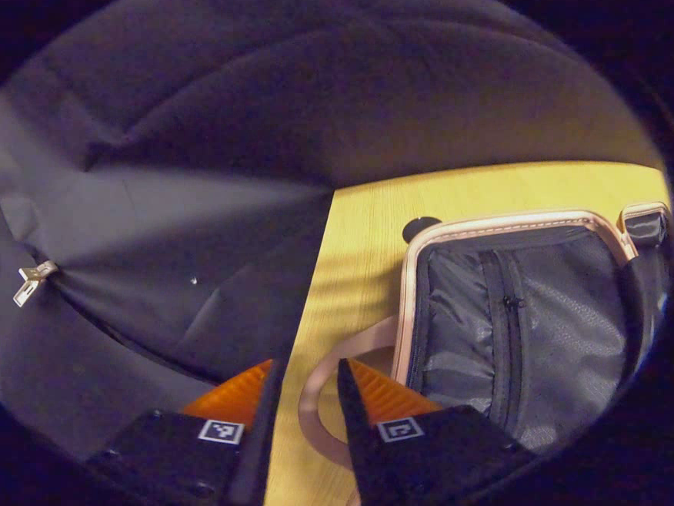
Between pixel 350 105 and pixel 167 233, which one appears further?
pixel 167 233

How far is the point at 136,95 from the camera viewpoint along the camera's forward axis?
14.1cm

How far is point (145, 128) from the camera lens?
0.631 ft

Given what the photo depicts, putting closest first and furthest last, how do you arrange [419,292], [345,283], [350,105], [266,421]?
1. [266,421]
2. [419,292]
3. [350,105]
4. [345,283]

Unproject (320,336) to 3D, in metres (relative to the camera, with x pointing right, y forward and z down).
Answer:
(-0.016, 0.251, 0.102)

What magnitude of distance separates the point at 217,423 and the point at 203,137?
1.032 ft

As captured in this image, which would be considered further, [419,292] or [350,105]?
[350,105]

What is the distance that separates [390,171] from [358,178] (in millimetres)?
49

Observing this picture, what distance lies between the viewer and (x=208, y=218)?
0.333 metres

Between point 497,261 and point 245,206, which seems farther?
point 245,206

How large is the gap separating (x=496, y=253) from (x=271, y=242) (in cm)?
33.6

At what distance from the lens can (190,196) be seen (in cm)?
30.0

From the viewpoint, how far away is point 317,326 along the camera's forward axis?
10.26 inches

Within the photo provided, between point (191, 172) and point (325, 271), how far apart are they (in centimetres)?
24.1

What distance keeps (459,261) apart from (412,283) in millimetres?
48

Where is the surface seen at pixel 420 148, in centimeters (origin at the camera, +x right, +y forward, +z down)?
(11.5, 28.8, -15.6)

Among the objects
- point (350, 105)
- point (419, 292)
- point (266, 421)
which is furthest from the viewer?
point (350, 105)

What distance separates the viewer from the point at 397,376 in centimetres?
13.4

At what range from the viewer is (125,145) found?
0.203 meters

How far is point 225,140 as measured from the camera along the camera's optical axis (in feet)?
0.819

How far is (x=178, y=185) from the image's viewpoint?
11.11 inches

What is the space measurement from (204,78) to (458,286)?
1.009 ft

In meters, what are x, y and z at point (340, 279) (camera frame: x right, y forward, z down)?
(0.005, 0.291, 0.036)
